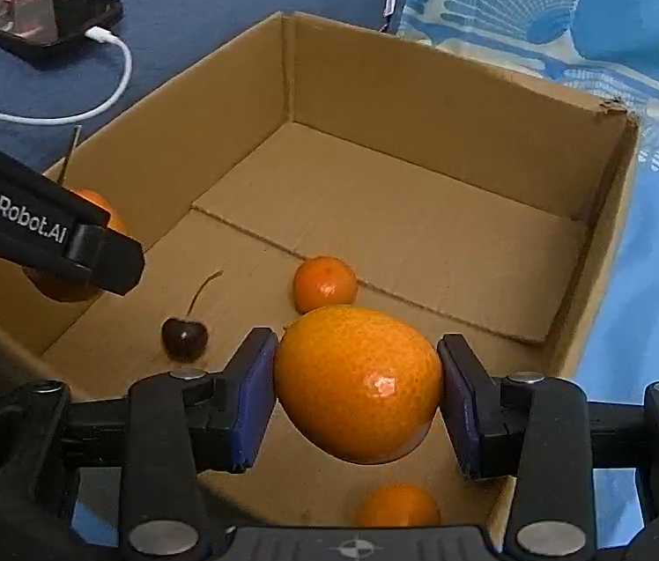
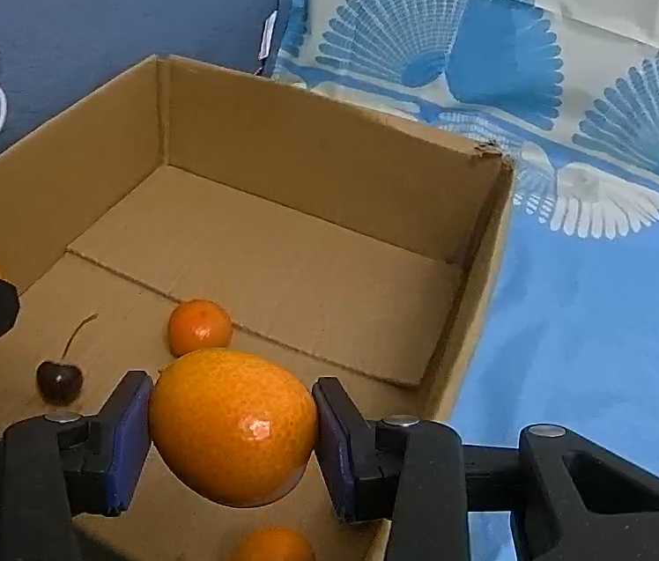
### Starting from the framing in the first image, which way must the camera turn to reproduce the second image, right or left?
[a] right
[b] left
a

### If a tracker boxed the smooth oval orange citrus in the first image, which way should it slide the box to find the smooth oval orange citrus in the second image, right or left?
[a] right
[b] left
b

